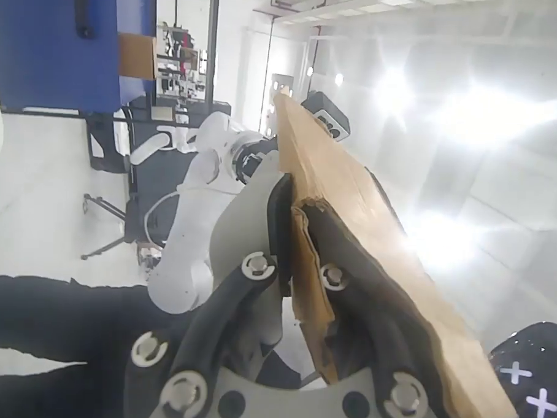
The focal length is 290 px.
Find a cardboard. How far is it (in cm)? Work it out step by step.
Location: (135, 50)
Endpoints: (137, 34), (138, 77)
Apparent size = sqrt((138 - 137)^2 + (77 - 34)^2) = 43 px
Physical size: about 8.6 cm
Distance from the camera = focal length * physical size / apparent size = 290 * 8.6 / 43 = 58.0 cm
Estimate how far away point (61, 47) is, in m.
0.498
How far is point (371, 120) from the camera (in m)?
6.756
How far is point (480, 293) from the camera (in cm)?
465.5
